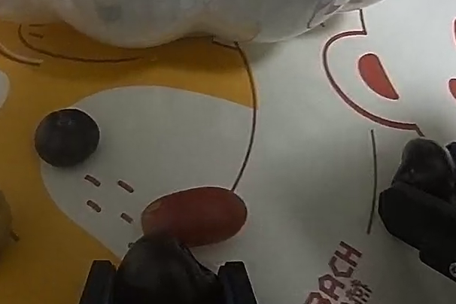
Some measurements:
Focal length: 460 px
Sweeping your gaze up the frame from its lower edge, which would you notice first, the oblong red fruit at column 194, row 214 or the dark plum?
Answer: The dark plum.
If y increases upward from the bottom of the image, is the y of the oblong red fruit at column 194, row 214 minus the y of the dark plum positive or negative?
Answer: Positive.
